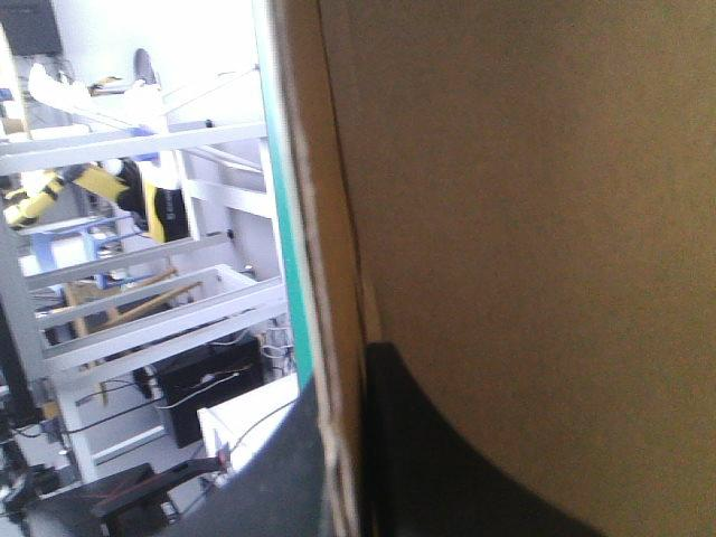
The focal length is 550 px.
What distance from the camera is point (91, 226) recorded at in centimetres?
429.7

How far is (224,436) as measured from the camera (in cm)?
165.2

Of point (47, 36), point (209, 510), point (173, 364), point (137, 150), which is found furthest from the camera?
point (47, 36)

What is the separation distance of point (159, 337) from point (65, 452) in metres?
0.428

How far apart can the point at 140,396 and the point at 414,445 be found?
106.63 inches

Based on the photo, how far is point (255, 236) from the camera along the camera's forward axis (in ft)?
8.059

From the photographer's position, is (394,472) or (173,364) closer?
(394,472)

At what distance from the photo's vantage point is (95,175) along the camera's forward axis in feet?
11.611

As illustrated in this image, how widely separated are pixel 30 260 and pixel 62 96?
1623 mm

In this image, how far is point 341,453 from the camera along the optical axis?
0.078m

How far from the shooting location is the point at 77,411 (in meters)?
1.645

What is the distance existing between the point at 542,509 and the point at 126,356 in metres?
1.820

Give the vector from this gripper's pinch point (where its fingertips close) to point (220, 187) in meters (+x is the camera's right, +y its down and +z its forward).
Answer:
(-0.591, -0.270, 2.341)

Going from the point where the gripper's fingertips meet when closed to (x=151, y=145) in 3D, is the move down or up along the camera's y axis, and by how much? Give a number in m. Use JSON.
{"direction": "up", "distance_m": 0.300}

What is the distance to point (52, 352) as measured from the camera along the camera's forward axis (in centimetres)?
158.5

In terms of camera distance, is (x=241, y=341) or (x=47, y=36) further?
(x=47, y=36)

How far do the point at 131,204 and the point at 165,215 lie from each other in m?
0.566

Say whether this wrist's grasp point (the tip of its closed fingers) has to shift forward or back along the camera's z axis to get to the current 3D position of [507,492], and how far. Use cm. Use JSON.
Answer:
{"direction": "back", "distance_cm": 5.4}

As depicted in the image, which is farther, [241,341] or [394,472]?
[241,341]

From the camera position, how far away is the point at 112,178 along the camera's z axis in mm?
3573

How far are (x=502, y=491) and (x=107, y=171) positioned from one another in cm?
389.1

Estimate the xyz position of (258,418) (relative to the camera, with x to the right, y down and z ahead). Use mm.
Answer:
(-290, 547, 1702)

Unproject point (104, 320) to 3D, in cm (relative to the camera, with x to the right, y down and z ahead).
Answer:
(-133.8, 42.9, 299.5)

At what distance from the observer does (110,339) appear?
1.655m

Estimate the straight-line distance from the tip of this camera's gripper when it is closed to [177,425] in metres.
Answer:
2.445

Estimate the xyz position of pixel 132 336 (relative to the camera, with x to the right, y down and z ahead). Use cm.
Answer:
(-67.3, 29.1, 169.5)

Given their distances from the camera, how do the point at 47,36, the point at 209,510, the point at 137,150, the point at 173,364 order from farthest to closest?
the point at 47,36 > the point at 173,364 > the point at 137,150 > the point at 209,510
